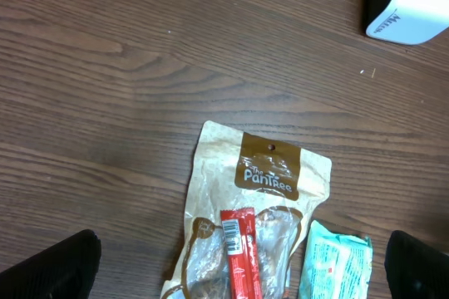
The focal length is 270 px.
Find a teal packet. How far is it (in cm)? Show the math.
Pixel: (337, 265)
Edge pixels: (305, 259), (371, 270)
Size in the image = √((371 − 305)² + (270 − 259)²) = 67 px
Physical size ≈ 7.2 cm
Depth = focal length × physical size / size in the image = 270 × 7.2 / 67 = 29.0 cm
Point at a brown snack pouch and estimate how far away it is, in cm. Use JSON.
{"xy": [256, 173], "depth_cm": 27.3}
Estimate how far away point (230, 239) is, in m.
0.260
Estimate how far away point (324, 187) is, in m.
0.300
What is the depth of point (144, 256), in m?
0.269
